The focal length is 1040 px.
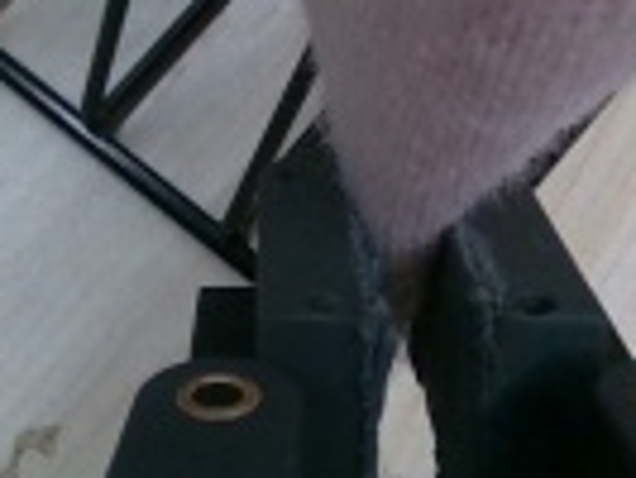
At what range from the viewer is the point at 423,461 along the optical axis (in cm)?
17.5

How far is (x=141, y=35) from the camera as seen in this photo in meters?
0.188

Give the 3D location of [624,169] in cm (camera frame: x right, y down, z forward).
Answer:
(5.5, -1.3, 18.8)

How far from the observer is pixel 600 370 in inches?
3.07

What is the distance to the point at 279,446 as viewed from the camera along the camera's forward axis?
0.220ft

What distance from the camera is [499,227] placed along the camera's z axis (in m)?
0.092

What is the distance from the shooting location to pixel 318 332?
3.12 inches

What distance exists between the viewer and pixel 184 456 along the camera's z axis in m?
0.066

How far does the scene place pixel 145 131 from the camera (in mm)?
184

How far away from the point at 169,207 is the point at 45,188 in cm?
2.3

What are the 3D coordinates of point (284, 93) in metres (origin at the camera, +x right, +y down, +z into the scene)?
(-0.006, -0.027, 0.187)

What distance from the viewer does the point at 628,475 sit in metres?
0.067

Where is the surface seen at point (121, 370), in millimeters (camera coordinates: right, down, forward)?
(-33, 22, 176)
